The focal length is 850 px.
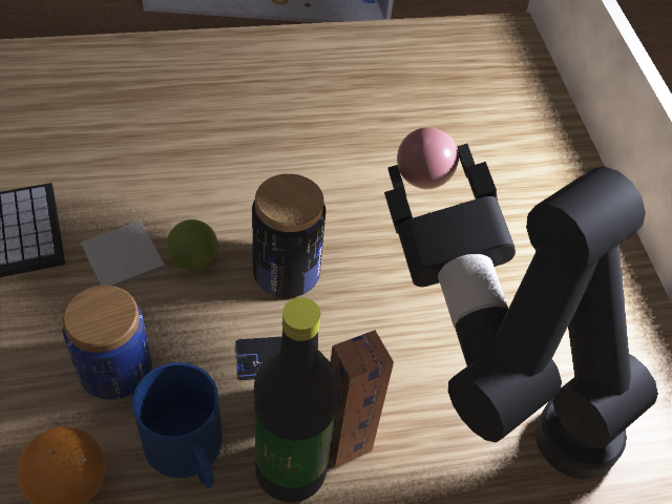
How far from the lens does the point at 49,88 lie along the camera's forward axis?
1228 mm

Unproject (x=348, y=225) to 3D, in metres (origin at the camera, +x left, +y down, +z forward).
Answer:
(-0.016, -0.035, 1.111)

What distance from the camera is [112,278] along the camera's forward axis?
3.358ft

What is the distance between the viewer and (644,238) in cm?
112.1

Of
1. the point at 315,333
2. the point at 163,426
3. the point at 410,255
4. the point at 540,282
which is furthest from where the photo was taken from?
the point at 163,426

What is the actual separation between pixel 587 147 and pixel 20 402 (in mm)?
837

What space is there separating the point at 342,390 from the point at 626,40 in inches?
25.64

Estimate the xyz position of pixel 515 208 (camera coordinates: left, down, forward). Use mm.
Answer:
(-243, -59, 1149)

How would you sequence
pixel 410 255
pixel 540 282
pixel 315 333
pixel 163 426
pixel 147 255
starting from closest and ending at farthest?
pixel 315 333 → pixel 540 282 → pixel 410 255 → pixel 163 426 → pixel 147 255

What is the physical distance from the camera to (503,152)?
3.978 ft

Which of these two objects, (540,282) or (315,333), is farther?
(540,282)

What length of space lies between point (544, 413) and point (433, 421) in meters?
0.122

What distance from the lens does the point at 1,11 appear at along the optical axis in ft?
8.138

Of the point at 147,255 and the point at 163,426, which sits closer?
the point at 163,426

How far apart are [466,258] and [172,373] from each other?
0.322 metres

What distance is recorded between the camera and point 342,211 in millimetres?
1125

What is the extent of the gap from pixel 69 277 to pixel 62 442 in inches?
10.45

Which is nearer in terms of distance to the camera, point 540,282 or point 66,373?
point 540,282

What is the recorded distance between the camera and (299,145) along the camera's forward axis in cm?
119.3

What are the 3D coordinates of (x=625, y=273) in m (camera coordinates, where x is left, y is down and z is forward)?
(-0.374, 0.028, 1.094)

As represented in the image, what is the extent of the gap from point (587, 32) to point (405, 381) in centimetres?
60.1

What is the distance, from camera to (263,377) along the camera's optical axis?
736 millimetres

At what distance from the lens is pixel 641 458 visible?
3.075 ft
